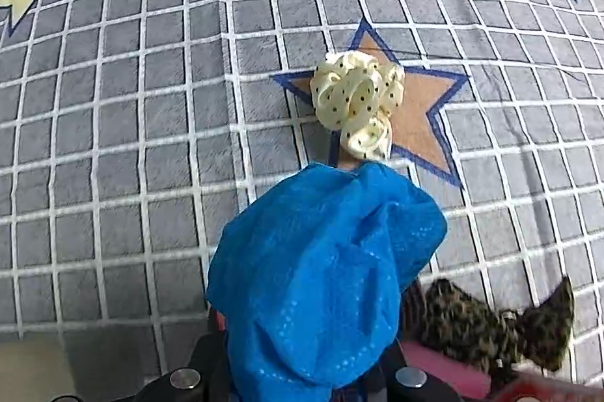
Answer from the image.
> If this photo were mirrored horizontally, which would appear on the right, the leopard-print bow at <452, 322> or the cream scrunchie at <357, 93>?
The cream scrunchie.
> After a vertical flip of this frame, where would the leopard-print bow at <452, 322> appear: right or left?
Right.
